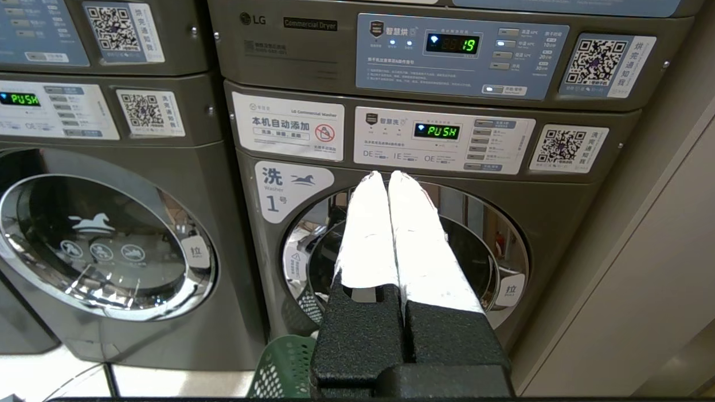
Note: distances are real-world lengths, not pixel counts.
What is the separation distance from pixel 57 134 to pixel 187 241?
1.043ft

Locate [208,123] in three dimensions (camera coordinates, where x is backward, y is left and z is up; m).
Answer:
(-0.676, 0.271, 0.142)

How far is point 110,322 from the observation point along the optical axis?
41.53 inches

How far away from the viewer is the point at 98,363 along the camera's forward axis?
1212 millimetres

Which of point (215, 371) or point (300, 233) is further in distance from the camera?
point (215, 371)

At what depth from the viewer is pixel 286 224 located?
2.496ft

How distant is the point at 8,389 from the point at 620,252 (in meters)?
1.724

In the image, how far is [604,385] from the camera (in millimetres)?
1007

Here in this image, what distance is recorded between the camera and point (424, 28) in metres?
0.496

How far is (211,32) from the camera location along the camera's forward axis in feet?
1.961

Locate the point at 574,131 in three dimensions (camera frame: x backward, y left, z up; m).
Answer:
(-0.584, -0.341, 0.110)

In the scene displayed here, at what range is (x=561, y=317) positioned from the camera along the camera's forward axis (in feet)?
2.944

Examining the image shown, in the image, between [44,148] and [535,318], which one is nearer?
[44,148]

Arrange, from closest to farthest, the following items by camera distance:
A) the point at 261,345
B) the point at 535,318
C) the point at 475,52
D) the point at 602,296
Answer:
1. the point at 475,52
2. the point at 602,296
3. the point at 535,318
4. the point at 261,345

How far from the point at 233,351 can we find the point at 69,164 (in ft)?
2.300

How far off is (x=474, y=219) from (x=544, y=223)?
0.452 feet

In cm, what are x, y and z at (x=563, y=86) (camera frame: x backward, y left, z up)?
(-53.6, -29.8, 16.5)

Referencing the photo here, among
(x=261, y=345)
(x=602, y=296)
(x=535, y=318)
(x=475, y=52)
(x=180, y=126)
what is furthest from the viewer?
(x=261, y=345)

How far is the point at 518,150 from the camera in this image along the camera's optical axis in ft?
1.986

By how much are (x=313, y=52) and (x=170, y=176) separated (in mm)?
397

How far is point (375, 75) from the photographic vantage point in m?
0.543

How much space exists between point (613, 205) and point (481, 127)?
1.149 feet

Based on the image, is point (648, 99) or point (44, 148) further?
point (44, 148)
